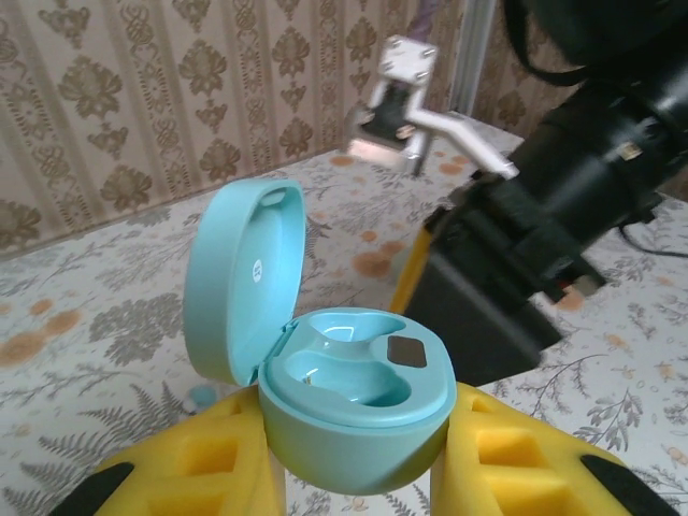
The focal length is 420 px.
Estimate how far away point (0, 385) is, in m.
0.366
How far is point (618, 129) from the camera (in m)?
0.166
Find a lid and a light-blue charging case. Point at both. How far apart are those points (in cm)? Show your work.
Lid: pixel (242, 285), depth ≈ 9.2 cm
Light-blue charging case: pixel (357, 384), depth ≈ 8.3 cm
Offset in the image plane ≈ 3.1 cm
Depth offset = 9.2 − 8.3 = 0.9 cm
Distance = √(offset in the image plane² + depth offset²) = √(3.1² + 0.9²) = 3.2 cm
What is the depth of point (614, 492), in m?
0.054
